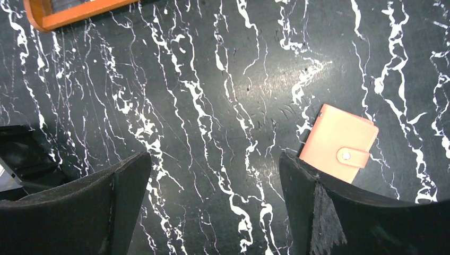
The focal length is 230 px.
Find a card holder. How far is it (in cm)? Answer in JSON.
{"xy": [339, 145], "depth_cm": 31.1}
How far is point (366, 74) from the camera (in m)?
0.310
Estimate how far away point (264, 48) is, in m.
0.337
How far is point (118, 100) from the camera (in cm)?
40.0
